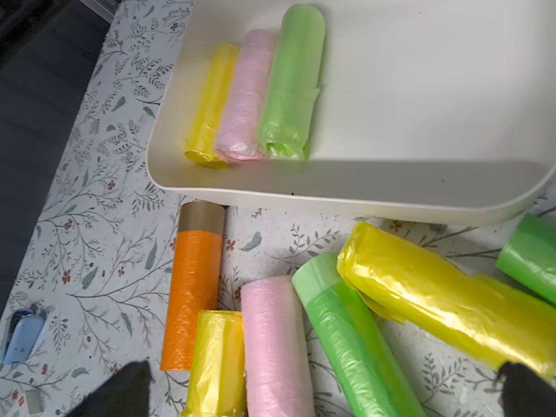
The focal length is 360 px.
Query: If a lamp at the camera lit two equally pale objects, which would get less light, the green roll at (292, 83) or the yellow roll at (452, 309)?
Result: The green roll
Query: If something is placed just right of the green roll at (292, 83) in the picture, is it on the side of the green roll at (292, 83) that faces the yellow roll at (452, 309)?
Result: Yes
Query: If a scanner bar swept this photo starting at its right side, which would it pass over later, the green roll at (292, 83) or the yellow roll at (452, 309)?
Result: The green roll
